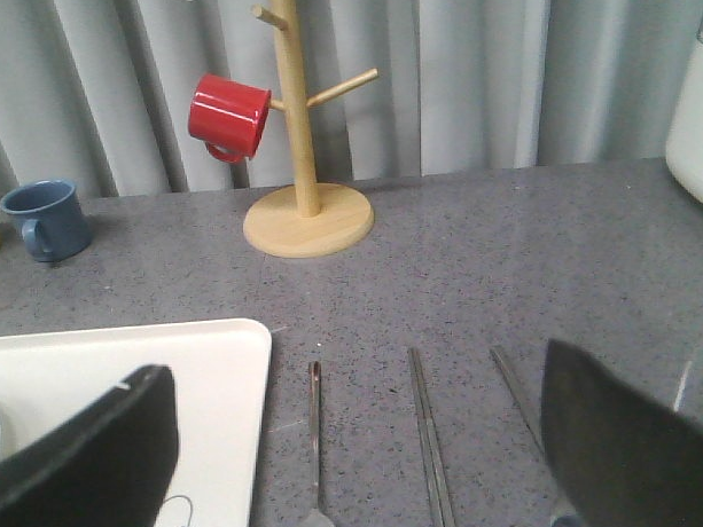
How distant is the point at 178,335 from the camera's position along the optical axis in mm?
499

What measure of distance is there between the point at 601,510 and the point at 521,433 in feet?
1.05

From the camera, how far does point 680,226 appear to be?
0.59 meters

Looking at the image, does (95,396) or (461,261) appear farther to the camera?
(461,261)

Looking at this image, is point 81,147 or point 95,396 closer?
point 95,396

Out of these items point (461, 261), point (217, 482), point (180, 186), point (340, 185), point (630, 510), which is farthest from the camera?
point (180, 186)

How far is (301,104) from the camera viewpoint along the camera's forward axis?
566 millimetres

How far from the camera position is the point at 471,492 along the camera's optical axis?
0.36m

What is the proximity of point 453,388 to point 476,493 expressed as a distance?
8.5 cm

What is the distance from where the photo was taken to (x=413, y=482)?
0.37 meters

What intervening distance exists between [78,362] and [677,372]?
1.566ft

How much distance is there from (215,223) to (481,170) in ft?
1.12

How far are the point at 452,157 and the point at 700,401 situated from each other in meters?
0.41

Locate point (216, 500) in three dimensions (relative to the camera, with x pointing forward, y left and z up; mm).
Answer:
(371, 87, -152)

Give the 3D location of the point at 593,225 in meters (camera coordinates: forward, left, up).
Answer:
(0.603, -0.257, 0.041)

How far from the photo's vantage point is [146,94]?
2.272 ft

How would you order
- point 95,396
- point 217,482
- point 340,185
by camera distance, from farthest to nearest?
point 340,185 → point 95,396 → point 217,482

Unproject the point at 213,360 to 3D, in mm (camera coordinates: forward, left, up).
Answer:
(473, 114, -80)

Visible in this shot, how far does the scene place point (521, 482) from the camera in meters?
0.37

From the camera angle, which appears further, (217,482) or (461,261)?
(461,261)

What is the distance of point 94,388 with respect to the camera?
456mm

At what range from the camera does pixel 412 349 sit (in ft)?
1.54

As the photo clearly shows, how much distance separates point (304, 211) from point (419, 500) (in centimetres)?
36.0
